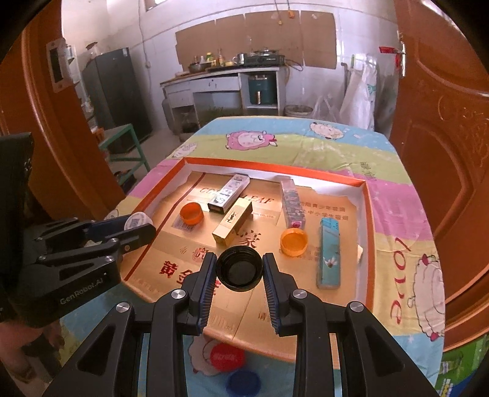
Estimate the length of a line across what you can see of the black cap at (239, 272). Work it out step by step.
Physical span ≈ 3.1 cm
Endpoints: (239, 245), (239, 292)
Span in the image = 292 - 245 = 47 px
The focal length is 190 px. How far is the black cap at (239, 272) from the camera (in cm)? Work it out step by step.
Depth = focal length * physical span / span in the image = 190 * 3.1 / 47 = 12.5 cm
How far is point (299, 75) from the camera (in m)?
1.450
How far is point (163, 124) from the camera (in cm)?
244.3
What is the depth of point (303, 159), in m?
0.324
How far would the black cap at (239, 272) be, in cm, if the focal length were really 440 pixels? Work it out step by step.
Depth = focal length * physical span / span in the image = 440 * 3.1 / 47 = 29.0 cm
